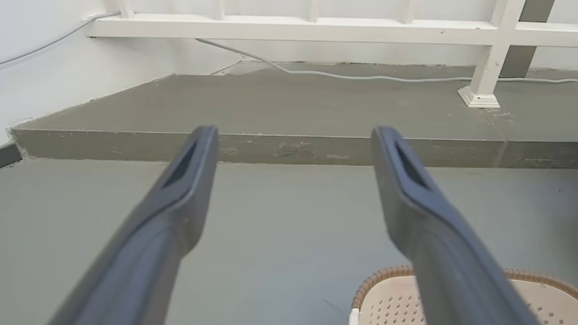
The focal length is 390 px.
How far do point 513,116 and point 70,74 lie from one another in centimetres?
98.1

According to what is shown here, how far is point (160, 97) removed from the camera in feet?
2.896

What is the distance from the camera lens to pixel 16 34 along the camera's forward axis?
67.6 cm

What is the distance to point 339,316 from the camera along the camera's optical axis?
0.587 metres

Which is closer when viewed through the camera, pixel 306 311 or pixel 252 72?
pixel 306 311

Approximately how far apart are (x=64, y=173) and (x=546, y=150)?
3.311 ft

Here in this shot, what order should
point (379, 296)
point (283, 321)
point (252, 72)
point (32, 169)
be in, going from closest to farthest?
point (379, 296) → point (283, 321) → point (32, 169) → point (252, 72)

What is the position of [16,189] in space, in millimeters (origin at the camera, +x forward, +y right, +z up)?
(755, -546, -55)

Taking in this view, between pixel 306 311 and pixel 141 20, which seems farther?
pixel 141 20

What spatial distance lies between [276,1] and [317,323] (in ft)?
2.552

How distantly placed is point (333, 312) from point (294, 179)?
28.2 cm

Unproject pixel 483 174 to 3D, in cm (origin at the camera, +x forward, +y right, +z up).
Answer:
(81.9, 41.0, -2.4)

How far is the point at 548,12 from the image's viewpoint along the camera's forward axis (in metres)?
0.932

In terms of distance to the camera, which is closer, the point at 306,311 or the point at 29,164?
the point at 306,311

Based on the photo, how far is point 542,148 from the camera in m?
0.795

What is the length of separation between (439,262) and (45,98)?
911mm

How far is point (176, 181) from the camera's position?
94 millimetres

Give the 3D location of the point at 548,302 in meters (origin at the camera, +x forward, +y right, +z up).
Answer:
(0.483, 0.315, -0.170)

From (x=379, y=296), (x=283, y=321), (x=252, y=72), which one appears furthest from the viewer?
(x=252, y=72)

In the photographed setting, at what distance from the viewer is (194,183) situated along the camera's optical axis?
9.1cm

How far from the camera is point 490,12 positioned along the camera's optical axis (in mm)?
999

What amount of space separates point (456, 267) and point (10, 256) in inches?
30.23

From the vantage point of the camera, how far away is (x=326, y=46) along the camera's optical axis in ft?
3.458
